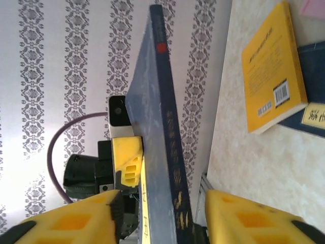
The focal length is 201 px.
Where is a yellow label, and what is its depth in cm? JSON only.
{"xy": [315, 114], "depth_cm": 27.4}
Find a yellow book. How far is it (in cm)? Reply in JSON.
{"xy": [274, 67], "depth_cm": 34.9}
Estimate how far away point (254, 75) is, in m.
0.41
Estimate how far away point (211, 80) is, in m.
0.70
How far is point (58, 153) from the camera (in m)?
0.70
